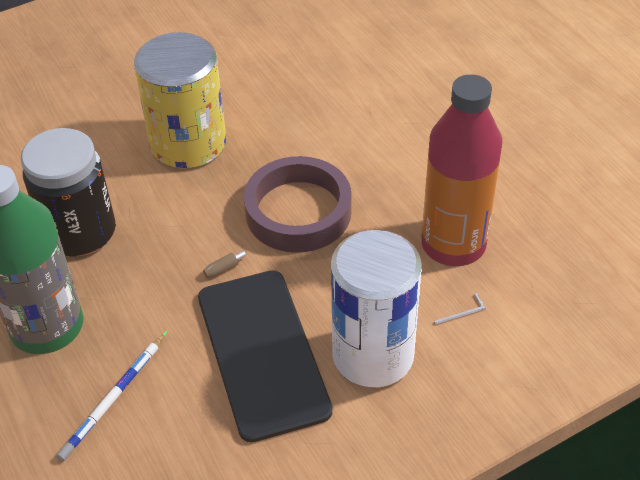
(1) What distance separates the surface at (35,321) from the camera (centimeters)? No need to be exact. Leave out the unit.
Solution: 83
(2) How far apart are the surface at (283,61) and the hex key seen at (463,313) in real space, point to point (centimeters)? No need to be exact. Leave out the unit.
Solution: 37
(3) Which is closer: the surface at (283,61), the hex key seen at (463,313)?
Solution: hex key seen at (463,313)
